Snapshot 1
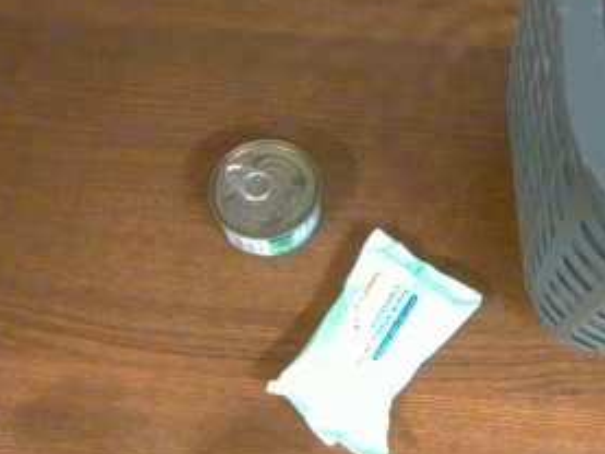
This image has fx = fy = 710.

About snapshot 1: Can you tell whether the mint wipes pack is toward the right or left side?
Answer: Right
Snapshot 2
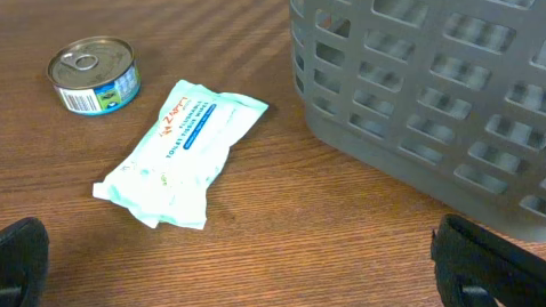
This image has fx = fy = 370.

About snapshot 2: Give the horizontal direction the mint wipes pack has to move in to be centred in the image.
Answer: Right
